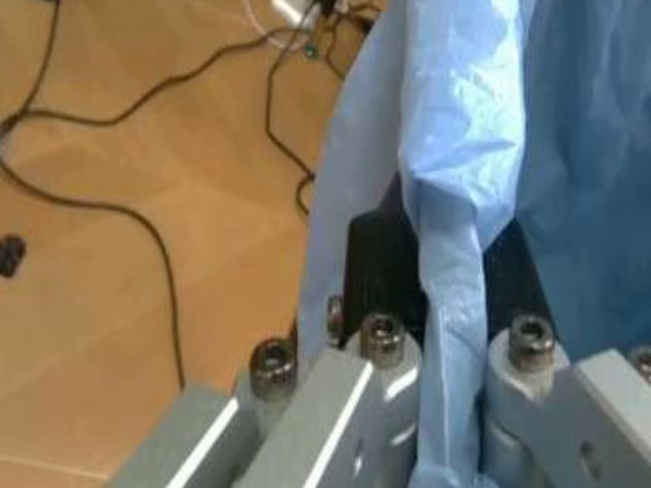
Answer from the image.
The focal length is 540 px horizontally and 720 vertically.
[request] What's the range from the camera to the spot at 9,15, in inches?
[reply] 41.3 inches
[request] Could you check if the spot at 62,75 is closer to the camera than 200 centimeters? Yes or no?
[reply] yes
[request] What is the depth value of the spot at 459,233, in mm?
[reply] 100 millimeters
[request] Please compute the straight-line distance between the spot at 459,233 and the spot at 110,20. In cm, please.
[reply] 116.4 centimeters
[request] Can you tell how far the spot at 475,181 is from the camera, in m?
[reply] 0.100 meters
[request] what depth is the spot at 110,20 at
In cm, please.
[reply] 111.7 centimeters
